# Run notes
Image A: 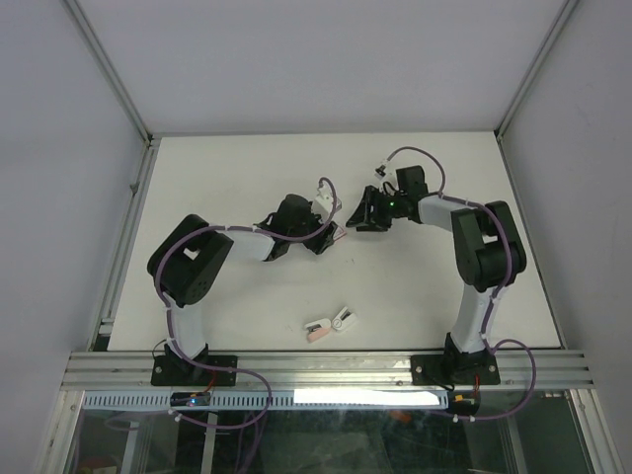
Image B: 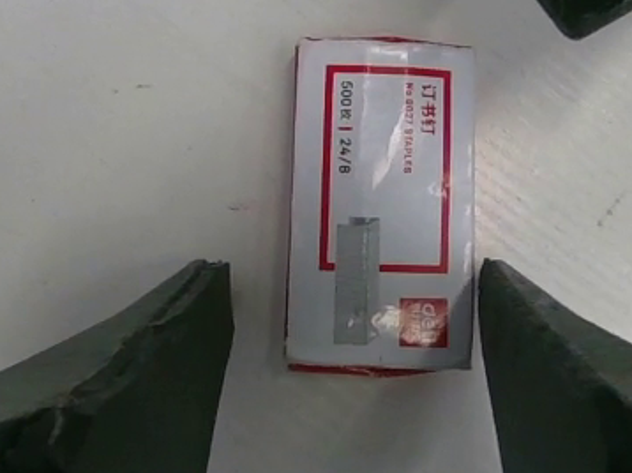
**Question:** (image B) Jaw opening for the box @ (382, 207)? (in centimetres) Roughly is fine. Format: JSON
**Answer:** {"answer_cm": 4}

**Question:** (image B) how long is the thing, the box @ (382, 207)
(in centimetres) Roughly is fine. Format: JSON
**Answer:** {"answer_cm": 7}

